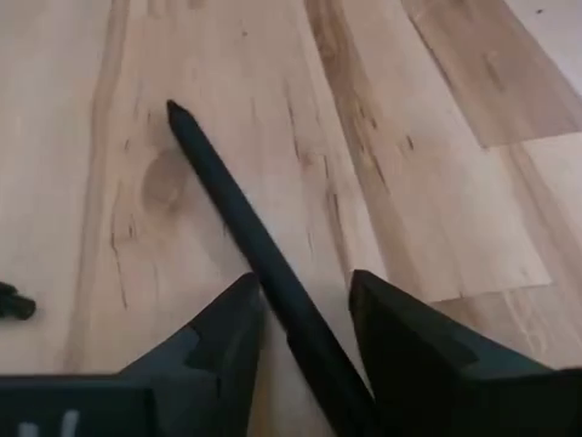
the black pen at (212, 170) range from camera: 12.9 cm
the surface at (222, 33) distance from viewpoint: 17.5 cm
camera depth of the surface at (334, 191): 12.8 cm
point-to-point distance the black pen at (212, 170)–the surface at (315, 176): 3.4 cm
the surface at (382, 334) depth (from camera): 8.3 cm
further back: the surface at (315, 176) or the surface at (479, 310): the surface at (315, 176)
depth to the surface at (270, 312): 10.8 cm
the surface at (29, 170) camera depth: 14.0 cm
